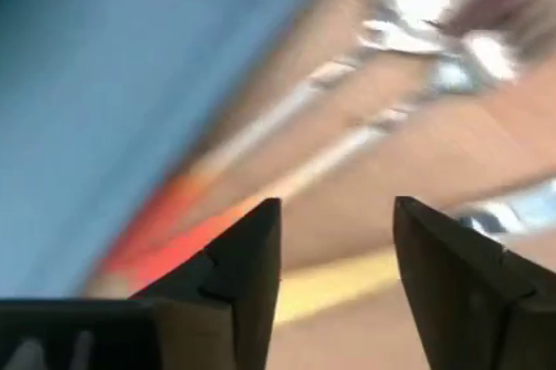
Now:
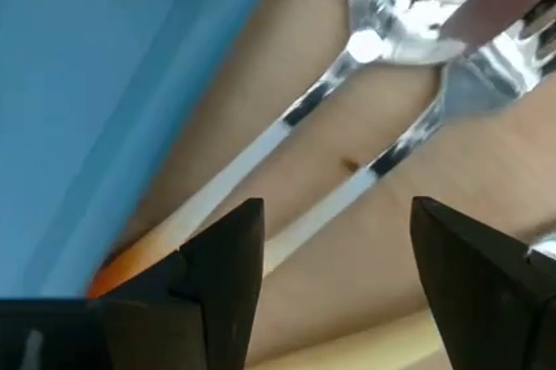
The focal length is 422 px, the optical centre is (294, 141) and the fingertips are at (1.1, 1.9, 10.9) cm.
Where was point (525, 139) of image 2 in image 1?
[495, 117]
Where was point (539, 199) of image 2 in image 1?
[500, 167]
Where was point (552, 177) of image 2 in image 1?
[512, 150]
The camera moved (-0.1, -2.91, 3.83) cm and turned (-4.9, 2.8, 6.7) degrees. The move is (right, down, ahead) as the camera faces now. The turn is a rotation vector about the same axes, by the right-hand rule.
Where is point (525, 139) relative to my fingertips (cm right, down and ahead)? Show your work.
Same point in image 1: (495, 117)
Lens distortion: small
Without the rotation = (495, 117) rotated by (4.9, -2.8, -6.7) degrees = (466, 60)
Disparity in y = 60 - 139 = -79 px
Pixels from centre = 60 - 141 = -81 px
Depth = (focal length × move down - pixels from centre × move ahead) / disparity = (422 × (-2.91) - (-81) × 3.83) / (-79) = (-1228.02 - (-310.23)) / (-79) = -917.79 / (-79) = 11.6 cm
Right of the camera = (x - centre x) × depth / focal length = (525 - 294) × 11.6 / 422 = 6.3 cm
Down from the camera = (y - centre y) × depth / focal length = (139 - 141) × 11.6 / 422 = -0.1 cm
From the fingertips = (right, down, depth) - fingertips = (6.3, -0.1, 11.6) - (1.1, 1.9, 10.9) = (5.2, -2.0, 0.7) cm
Is that point where the fingertips would close? no
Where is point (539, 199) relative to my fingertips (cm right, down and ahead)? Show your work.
Same point in image 1: (500, 167)
Lens distortion: small
Without the rotation = (500, 167) rotated by (4.9, -2.8, -6.7) degrees = (475, 108)
Disparity in y = 108 - 199 = -91 px
Pixels from centre = 108 - 141 = -33 px
Depth = (focal length × move down - pixels from centre × move ahead) / disparity = (422 × (-2.91) - (-33) × 3.83) / (-91) = (-1228.02 - (-126.39)) / (-91) = -1101.63 / (-91) = 12.1 cm
Right of the camera = (x - centre x) × depth / focal length = (539 - 294) × 12.1 / 422 = 7.0 cm
Down from the camera = (y - centre y) × depth / focal length = (199 - 141) × 12.1 / 422 = 1.7 cm
From the fingertips = (right, down, depth) - fingertips = (7.0, 1.7, 12.1) - (1.1, 1.9, 10.9) = (5.9, -0.2, 1.2) cm
Is that point where the fingertips would close? no
